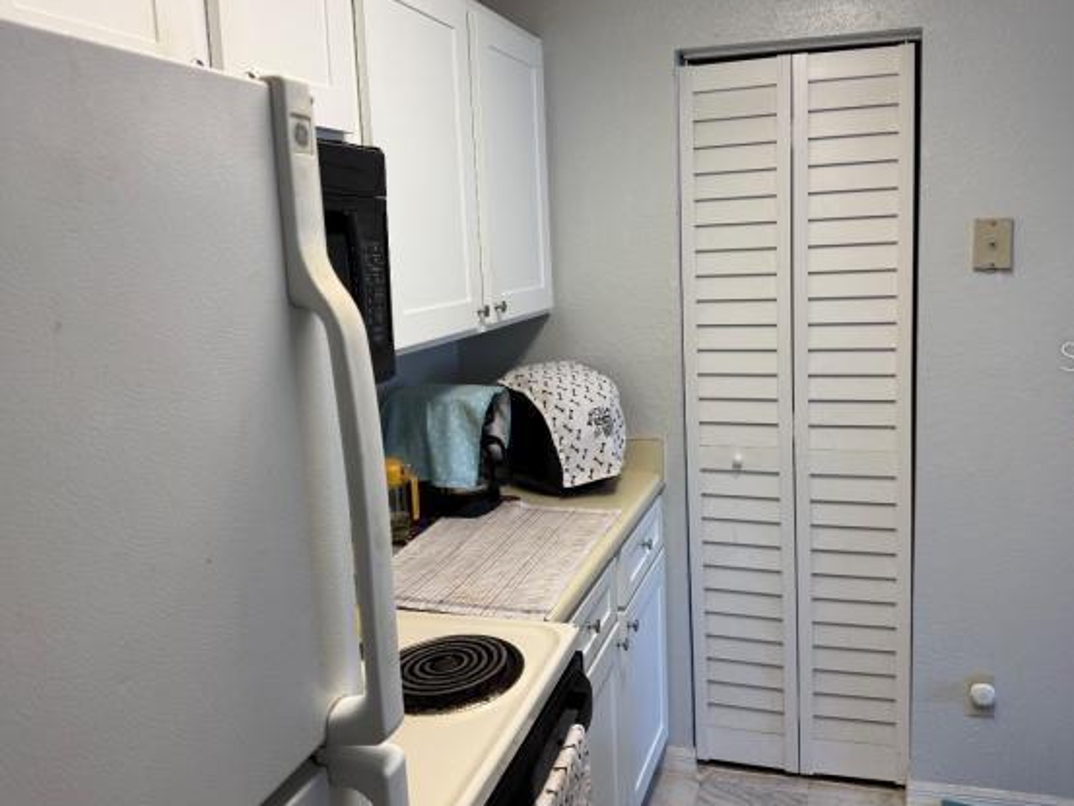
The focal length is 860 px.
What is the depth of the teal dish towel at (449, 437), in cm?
195.0
